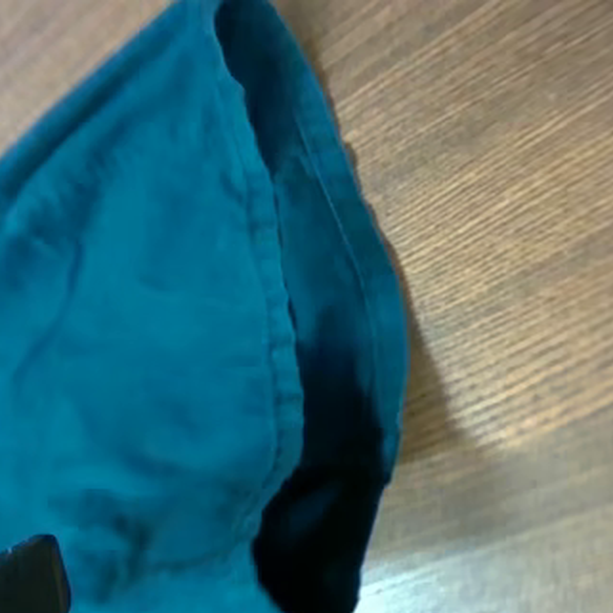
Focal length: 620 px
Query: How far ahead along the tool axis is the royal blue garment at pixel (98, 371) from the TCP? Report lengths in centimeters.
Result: about 16.1 centimeters
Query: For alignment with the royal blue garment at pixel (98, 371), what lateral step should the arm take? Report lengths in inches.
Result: left by 4.7 inches
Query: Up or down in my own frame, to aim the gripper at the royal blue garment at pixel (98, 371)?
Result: down
